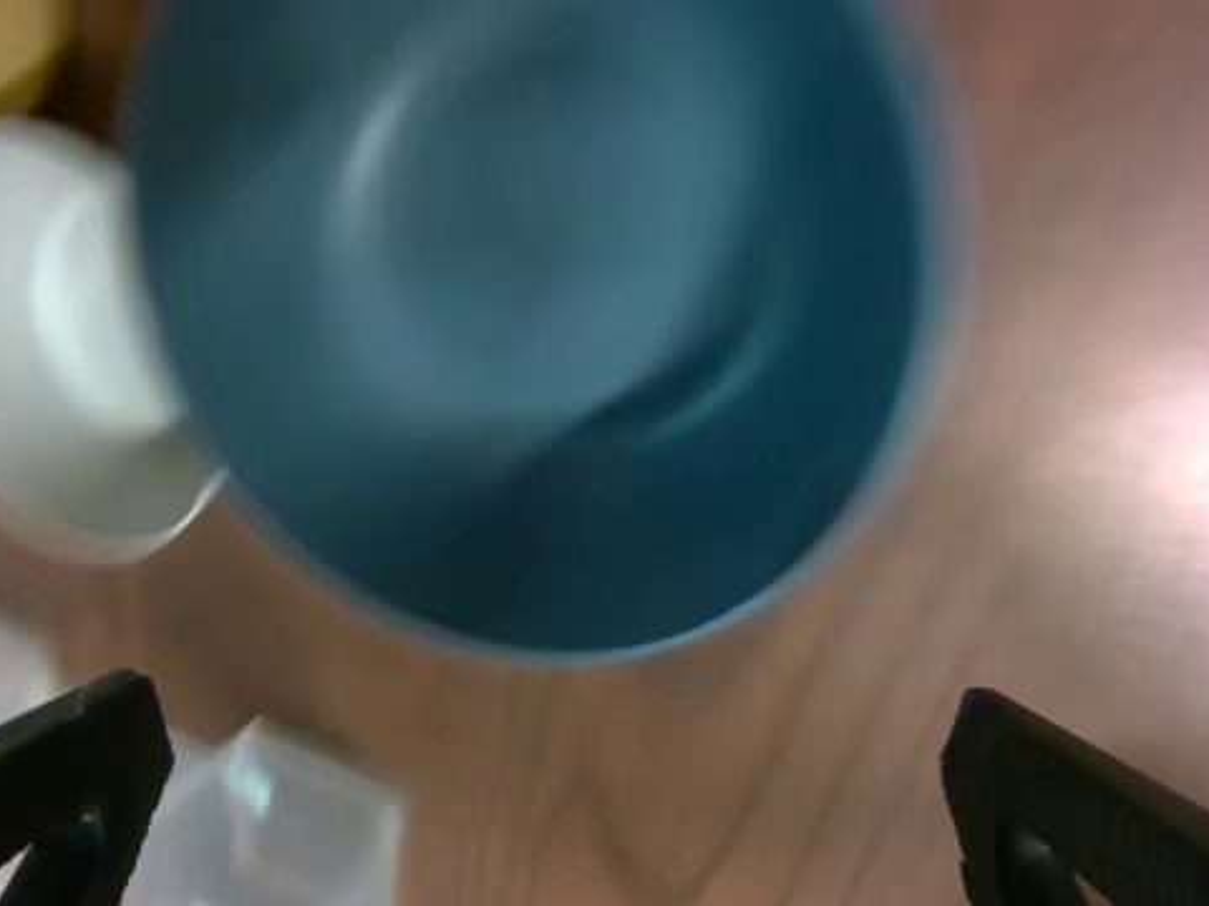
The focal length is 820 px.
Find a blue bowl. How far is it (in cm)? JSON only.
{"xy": [537, 222], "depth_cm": 21.3}
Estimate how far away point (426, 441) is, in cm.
23.8
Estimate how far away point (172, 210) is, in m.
0.192
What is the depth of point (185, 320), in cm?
19.7
